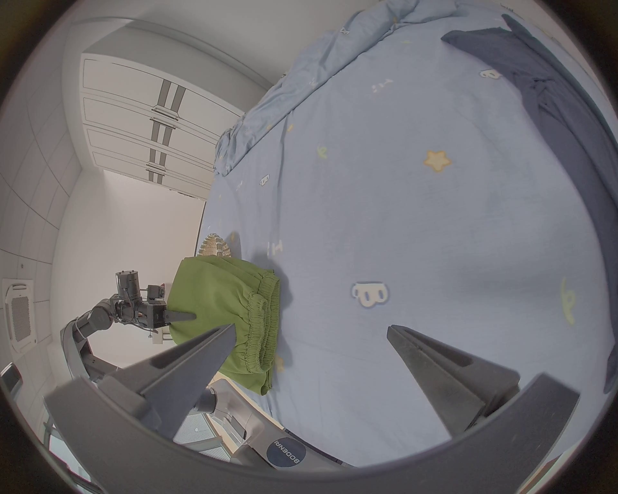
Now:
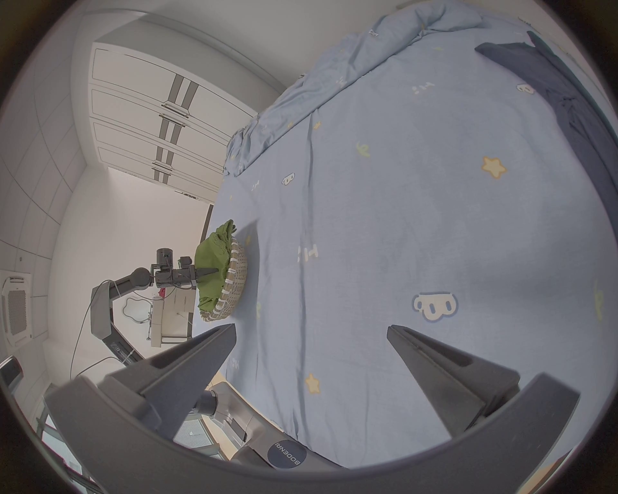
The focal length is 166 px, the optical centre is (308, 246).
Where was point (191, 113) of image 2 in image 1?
[181, 116]
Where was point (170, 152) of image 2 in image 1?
[163, 154]
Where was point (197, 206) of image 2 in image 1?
[192, 204]
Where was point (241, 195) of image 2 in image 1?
[228, 195]
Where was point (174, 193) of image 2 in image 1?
[169, 192]
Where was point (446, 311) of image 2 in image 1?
[379, 299]
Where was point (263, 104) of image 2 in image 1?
[249, 103]
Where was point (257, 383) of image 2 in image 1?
hidden
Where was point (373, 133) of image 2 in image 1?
[333, 135]
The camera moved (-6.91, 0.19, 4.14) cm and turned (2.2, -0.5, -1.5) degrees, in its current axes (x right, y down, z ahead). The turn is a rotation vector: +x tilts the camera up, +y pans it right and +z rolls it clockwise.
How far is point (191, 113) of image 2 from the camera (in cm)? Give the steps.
In image 1: (181, 116)
Lens distortion: too large to triangulate
Depth ≈ 86.1 cm
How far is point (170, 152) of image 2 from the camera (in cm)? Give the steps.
In image 1: (163, 154)
Lens distortion: too large to triangulate
Depth ≈ 117.9 cm
